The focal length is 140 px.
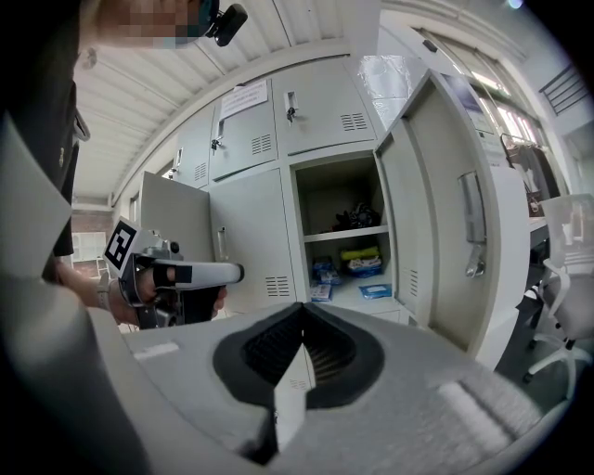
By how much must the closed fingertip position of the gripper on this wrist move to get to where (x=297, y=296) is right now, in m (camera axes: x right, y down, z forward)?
(0.001, 0.130, 0.284)

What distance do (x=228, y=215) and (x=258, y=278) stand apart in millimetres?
223

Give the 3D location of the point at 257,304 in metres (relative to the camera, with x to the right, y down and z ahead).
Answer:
(-0.135, 0.229, 0.414)

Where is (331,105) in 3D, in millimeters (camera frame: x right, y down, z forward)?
(102, -405, 341)

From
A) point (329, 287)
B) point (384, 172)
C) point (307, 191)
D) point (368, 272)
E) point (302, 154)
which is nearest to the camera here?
point (384, 172)

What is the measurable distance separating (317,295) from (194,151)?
0.78m

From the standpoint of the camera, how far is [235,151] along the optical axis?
0.42 m

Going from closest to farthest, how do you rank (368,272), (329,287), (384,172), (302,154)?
(384,172), (302,154), (329,287), (368,272)

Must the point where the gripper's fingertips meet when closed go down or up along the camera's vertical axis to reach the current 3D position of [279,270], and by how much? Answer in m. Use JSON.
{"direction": "down", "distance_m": 0.053}

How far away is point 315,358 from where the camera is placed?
0.09 metres

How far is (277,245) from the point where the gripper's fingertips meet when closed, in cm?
29.6

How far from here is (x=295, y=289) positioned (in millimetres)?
391

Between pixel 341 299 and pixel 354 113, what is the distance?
57.8 cm

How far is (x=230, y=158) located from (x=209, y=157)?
0.434ft

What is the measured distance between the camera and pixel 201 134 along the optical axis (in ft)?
1.57

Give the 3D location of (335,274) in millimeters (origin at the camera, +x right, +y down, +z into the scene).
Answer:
(151, 168, 563)

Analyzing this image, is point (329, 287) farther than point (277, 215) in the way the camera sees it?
Yes

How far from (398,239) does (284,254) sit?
30.8 cm

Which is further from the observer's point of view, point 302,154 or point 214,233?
point 214,233

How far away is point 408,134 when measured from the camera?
18.4cm

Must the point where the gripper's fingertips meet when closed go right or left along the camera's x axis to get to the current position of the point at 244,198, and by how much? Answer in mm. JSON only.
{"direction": "left", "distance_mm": 164}

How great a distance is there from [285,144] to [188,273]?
416mm

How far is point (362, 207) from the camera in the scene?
408 mm

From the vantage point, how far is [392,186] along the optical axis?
1.004ft

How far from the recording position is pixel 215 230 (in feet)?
1.42

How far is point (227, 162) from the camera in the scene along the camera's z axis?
17.00 inches

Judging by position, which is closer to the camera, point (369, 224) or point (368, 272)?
point (369, 224)
